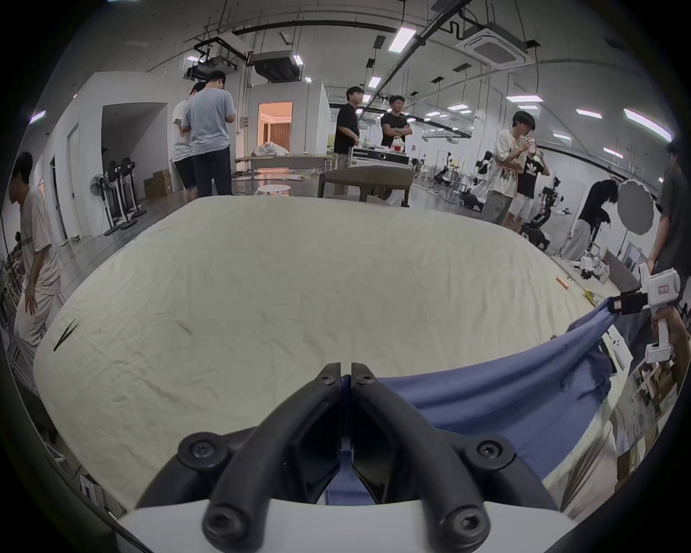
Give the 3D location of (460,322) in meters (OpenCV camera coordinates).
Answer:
(0.222, 0.089, 0.352)

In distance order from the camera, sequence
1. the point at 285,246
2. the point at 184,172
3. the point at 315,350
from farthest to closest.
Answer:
the point at 184,172 → the point at 285,246 → the point at 315,350

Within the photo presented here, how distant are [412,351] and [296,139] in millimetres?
7103

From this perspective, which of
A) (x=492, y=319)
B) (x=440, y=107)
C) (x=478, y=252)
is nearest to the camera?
(x=492, y=319)

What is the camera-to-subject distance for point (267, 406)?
0.203 m

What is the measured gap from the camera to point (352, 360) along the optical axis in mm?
273

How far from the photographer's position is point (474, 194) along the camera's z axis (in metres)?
4.109

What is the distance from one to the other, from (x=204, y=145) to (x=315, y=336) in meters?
2.019

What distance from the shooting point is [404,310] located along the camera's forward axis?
14.41 inches

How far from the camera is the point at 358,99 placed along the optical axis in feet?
5.999

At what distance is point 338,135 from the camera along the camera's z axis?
203.0 centimetres

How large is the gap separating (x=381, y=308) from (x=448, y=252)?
0.370 m

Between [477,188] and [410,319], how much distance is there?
17.343ft

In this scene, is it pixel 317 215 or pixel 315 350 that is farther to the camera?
pixel 317 215

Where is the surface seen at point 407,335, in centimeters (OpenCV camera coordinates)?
(10.2, 9.7, 32.0)

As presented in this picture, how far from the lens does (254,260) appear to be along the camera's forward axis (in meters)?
0.443

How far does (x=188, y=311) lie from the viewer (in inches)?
11.55

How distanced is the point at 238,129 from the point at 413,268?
694.3 cm

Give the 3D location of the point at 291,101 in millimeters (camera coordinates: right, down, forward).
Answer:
(-1720, -5507, 4692)

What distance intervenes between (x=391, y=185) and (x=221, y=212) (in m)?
0.928

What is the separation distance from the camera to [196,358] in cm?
22.9

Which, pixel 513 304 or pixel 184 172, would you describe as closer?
pixel 513 304

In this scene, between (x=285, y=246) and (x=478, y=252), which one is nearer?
(x=285, y=246)
